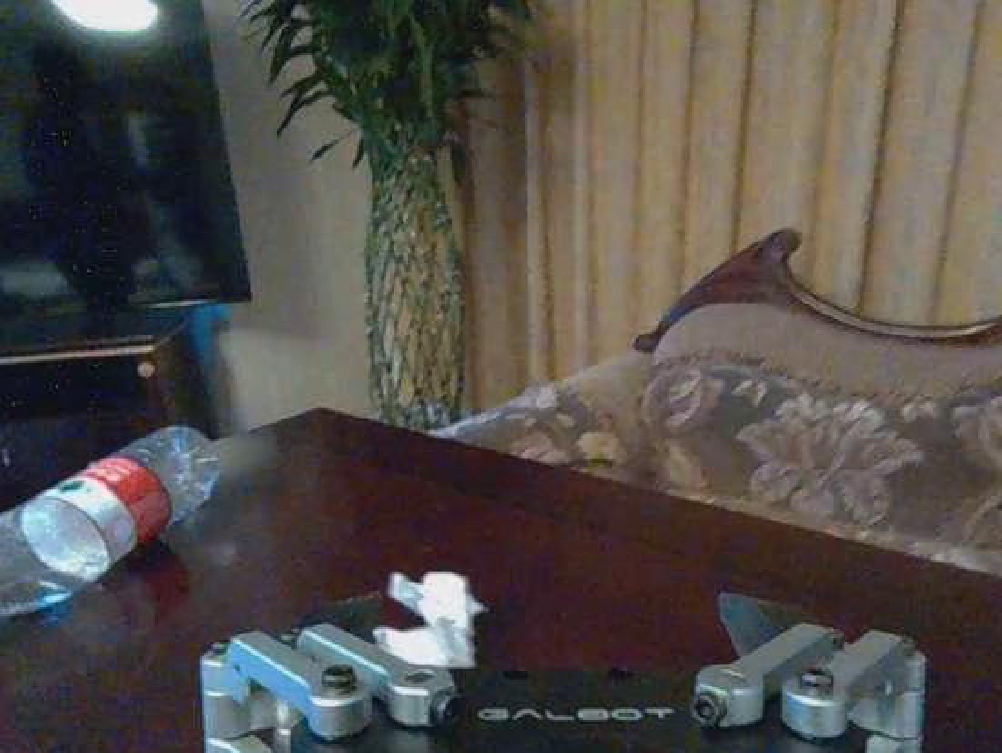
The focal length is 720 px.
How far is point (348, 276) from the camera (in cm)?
285.6
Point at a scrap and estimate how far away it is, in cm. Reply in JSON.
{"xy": [429, 615], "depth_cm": 34.5}
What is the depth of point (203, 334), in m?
2.462
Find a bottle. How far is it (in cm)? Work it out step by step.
Location: (68, 526)
Edges: (43, 491), (93, 582)
Size in the image = √((93 − 43)² + (582 − 491)²) = 104 px
Physical size ≈ 6.3 cm
Depth = focal length × physical size / size in the image = 720 × 6.3 / 104 = 43.6 cm
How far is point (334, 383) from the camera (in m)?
2.902
